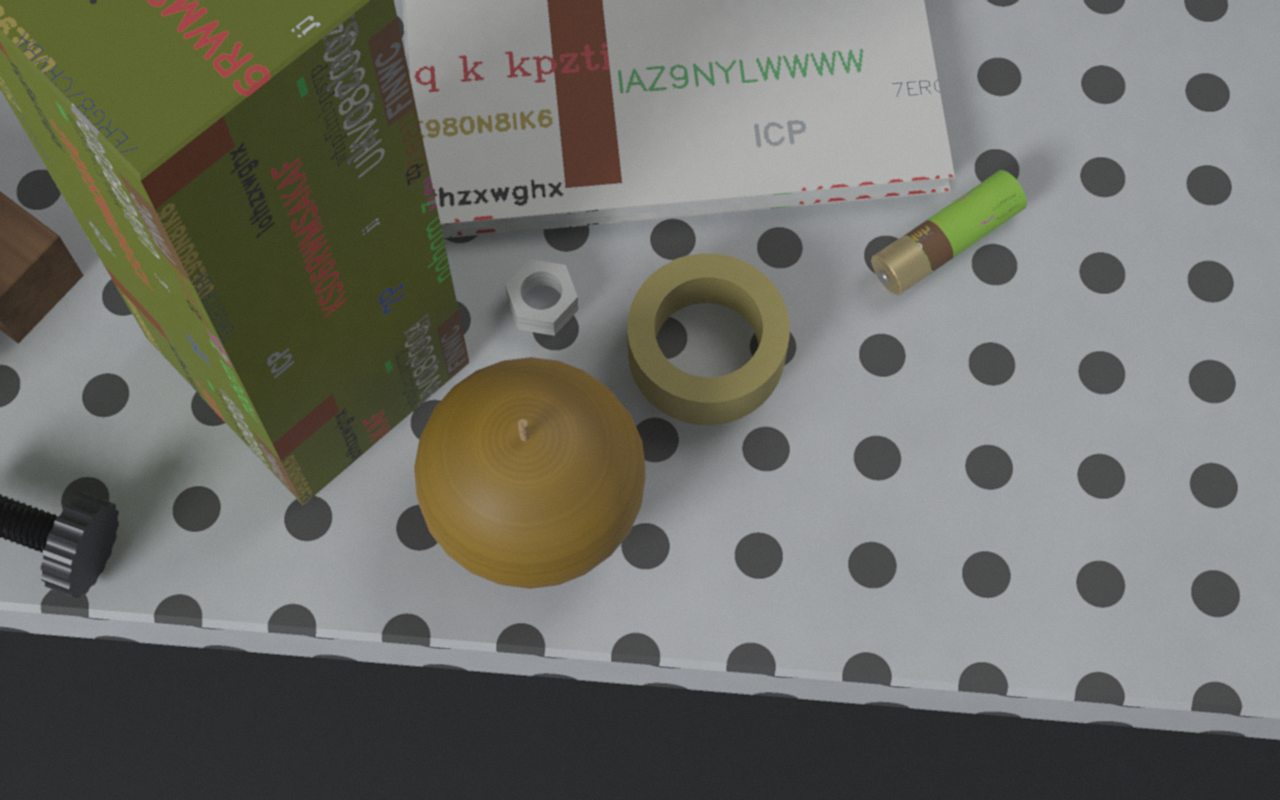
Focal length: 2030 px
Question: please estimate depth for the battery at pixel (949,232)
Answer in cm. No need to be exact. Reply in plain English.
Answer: 61 cm or so.

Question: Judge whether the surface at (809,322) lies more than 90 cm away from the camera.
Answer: No.

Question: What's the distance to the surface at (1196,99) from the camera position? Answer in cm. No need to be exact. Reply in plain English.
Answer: I'd estimate 64 cm.

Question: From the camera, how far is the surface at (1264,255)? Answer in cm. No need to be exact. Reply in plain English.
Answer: Somewhere near 62 cm.

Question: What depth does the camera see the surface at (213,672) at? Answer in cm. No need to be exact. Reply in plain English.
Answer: I'd estimate 137 cm.

